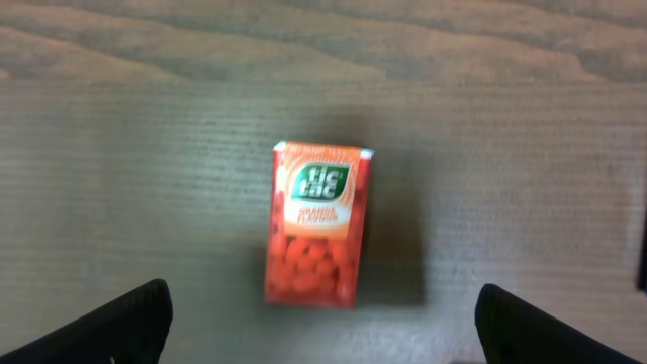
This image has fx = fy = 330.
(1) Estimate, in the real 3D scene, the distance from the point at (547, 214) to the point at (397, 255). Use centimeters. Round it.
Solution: approximately 7 centimeters
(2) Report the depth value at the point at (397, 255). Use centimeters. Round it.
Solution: approximately 14 centimeters
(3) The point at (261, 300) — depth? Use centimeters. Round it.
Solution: approximately 14 centimeters
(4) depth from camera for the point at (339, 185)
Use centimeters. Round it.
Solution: approximately 12 centimeters
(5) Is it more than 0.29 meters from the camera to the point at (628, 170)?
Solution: no
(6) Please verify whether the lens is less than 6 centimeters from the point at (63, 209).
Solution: no
